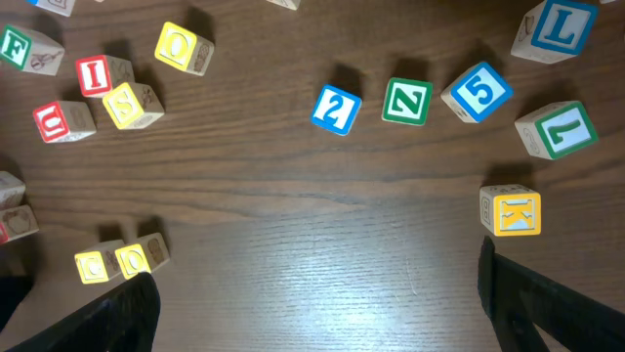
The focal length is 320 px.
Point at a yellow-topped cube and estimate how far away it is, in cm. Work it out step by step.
Pixel: (509, 201)
Edges: (510, 185), (510, 236)
Apparent size = 236 − 185 = 51 px
Actual size ≈ 3.7 cm
Depth = focal length × actual size / apparent size = 320 × 3.7 / 51 = 23.2 cm
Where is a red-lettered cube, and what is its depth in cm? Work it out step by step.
Pixel: (103, 69)
Edges: (101, 55), (109, 91)
Apparent size = √((109 − 101)² + (91 − 55)²) = 37 px
Actual size ≈ 3.0 cm
Depth = focal length × actual size / apparent size = 320 × 3.0 / 37 = 25.9 cm
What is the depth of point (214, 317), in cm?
31.6
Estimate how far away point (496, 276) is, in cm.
8.6
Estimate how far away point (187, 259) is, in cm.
31.1
